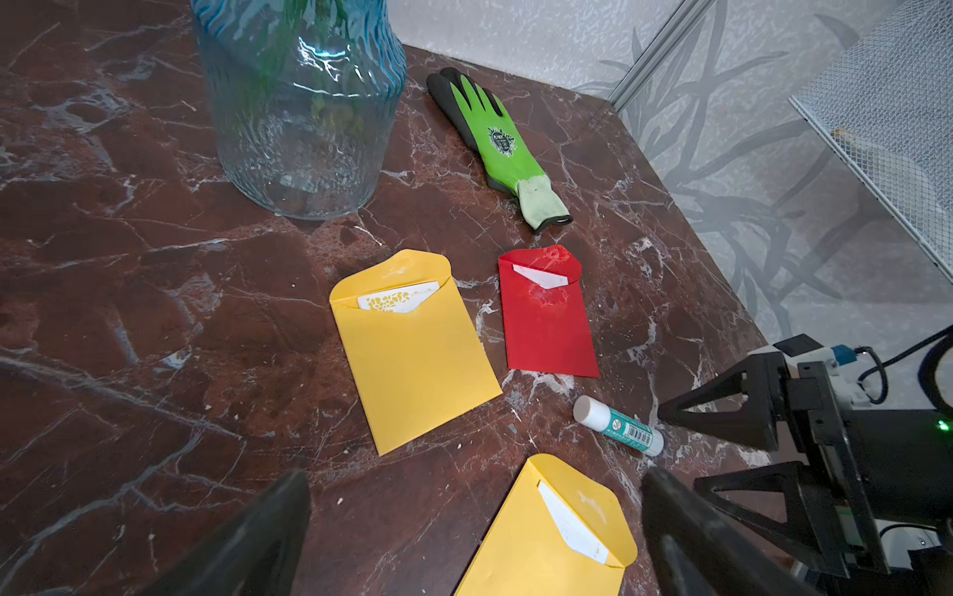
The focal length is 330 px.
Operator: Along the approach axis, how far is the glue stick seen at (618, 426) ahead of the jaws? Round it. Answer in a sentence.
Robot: It's 0.16 m.
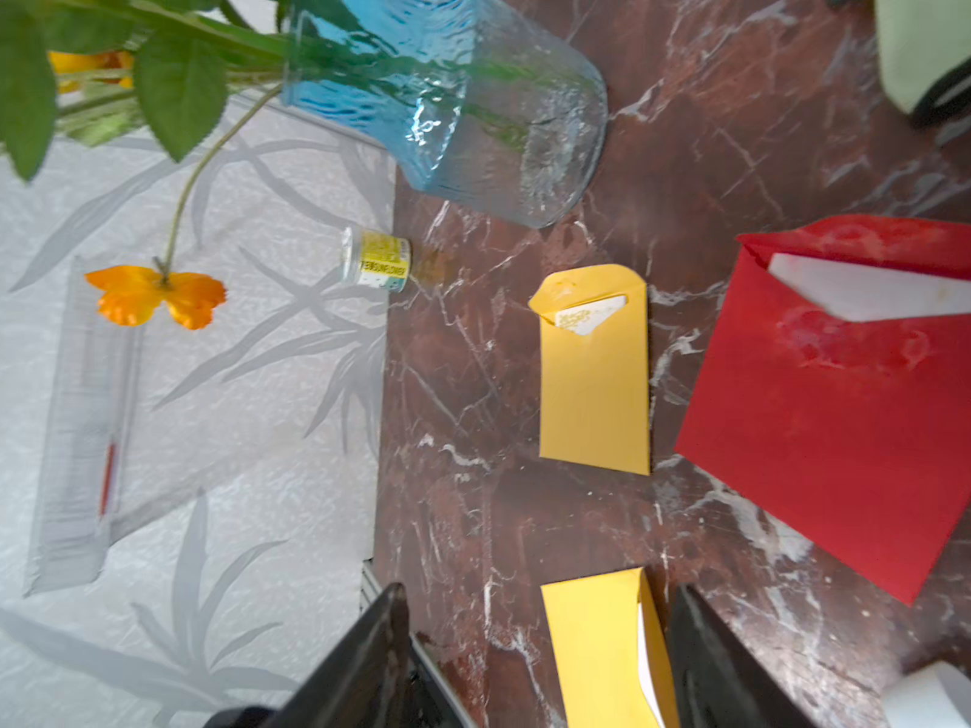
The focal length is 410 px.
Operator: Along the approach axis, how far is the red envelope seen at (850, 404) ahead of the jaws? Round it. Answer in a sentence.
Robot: It's 0.08 m.
